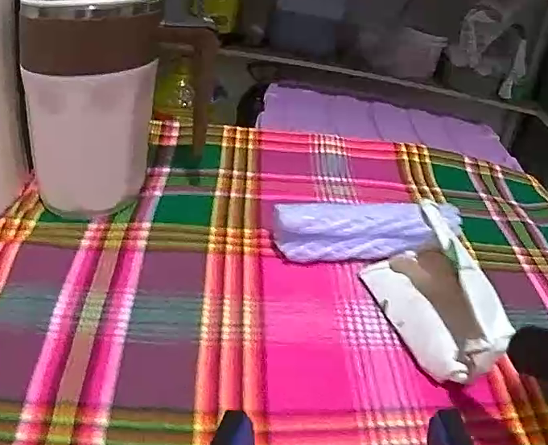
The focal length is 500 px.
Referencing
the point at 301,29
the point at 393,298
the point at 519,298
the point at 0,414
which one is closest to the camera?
the point at 0,414

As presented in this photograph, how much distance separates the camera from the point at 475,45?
1.01 m

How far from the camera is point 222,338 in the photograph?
226 mm

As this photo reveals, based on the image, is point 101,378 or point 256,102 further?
point 256,102

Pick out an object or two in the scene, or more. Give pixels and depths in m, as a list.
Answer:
- pink jug (92, 96): 0.250 m

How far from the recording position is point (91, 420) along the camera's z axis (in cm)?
18.0

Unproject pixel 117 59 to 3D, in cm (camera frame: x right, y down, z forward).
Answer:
(-8.4, -8.8, 24.6)

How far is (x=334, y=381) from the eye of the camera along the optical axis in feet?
0.69

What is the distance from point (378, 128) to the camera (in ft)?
3.16

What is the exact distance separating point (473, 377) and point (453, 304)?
3.5cm

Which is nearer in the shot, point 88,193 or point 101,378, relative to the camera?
point 101,378

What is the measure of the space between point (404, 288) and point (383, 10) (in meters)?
1.06

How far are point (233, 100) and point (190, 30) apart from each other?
98.2 cm

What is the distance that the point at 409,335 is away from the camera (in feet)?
0.75

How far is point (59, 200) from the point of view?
287 mm

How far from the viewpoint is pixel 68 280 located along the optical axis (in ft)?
0.81

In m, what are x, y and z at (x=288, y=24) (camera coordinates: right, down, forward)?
(0.022, -0.451, 1.065)

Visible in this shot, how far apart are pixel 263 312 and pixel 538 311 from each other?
0.17m
